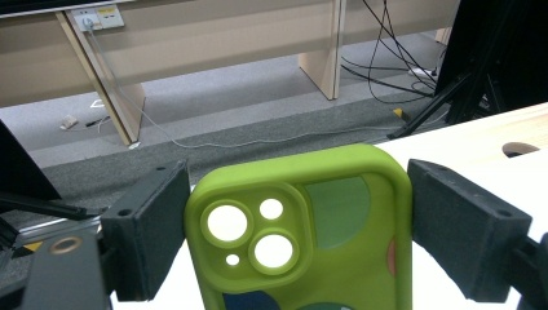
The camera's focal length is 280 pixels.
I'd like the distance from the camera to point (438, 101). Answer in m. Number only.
1.28

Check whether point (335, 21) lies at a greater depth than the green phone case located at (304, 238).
yes

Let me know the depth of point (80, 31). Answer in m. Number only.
1.13

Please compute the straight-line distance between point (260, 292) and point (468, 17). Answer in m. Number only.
1.36

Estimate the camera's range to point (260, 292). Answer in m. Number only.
0.10

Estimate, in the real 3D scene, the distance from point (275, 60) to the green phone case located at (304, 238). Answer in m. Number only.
2.32

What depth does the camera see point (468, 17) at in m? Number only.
1.07

